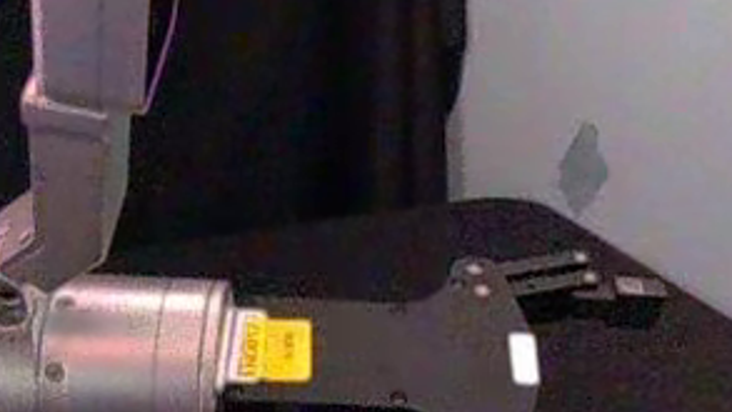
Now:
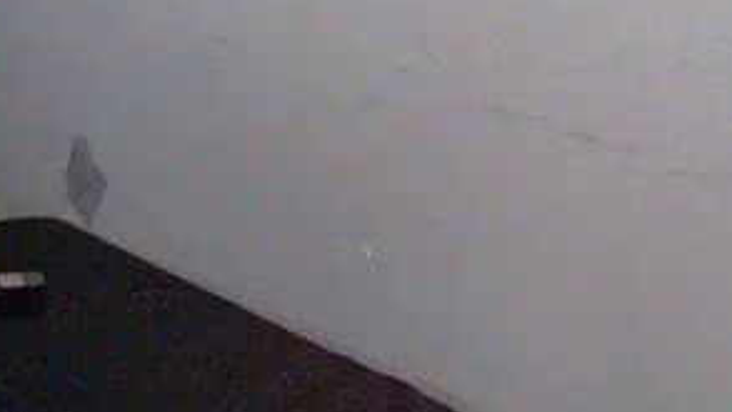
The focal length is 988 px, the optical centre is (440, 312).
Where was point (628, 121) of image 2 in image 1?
out of view
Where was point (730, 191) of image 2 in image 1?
out of view
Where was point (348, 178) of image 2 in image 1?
out of view
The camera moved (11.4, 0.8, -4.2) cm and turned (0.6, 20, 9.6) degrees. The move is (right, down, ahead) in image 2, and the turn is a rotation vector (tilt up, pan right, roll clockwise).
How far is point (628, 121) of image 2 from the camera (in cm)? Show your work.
In image 1: out of view, so can't triangulate
Depth ≈ 43.8 cm
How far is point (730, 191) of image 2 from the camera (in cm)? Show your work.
In image 1: out of view, so can't triangulate
Depth ≈ 41.4 cm
